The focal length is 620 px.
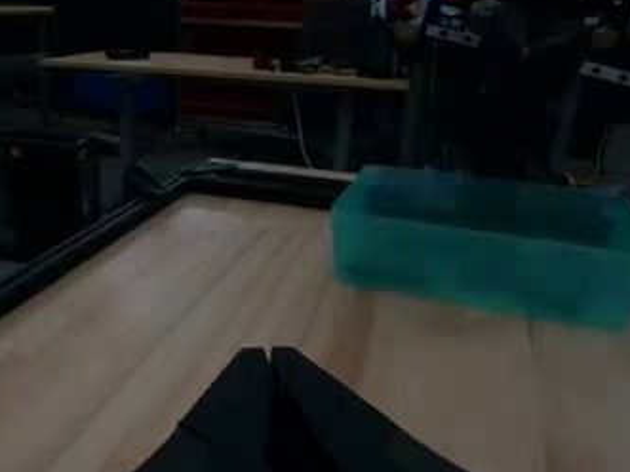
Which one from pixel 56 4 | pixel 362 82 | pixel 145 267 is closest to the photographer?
pixel 145 267

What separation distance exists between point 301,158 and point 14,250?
165.9 cm

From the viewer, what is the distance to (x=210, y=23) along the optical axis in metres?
3.999

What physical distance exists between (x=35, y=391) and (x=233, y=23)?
387.3cm

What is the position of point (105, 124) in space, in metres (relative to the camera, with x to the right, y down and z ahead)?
(-1.358, -0.725, 3.879)

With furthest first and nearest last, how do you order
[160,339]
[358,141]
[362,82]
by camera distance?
[358,141], [362,82], [160,339]

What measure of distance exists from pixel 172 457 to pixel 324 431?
1.9 cm

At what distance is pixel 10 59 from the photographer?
3.363 m

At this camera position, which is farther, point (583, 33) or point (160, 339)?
point (583, 33)

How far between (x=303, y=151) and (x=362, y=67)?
0.549 metres

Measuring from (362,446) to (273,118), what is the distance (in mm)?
3843

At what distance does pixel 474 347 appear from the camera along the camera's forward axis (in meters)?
0.478

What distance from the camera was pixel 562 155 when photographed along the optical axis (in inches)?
26.08

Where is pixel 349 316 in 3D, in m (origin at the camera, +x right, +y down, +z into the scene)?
(0.026, 0.066, 0.506)

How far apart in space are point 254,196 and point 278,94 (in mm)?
2967

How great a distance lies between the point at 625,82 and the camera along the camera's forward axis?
1.731ft

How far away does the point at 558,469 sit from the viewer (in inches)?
14.18

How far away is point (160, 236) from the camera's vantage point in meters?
0.638

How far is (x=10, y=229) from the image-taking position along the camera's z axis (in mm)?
2549

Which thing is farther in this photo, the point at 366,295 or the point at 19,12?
the point at 19,12

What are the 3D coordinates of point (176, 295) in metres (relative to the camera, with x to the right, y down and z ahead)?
(-0.120, 0.051, 0.516)

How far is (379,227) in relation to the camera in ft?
1.771

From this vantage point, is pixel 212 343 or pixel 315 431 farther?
pixel 212 343
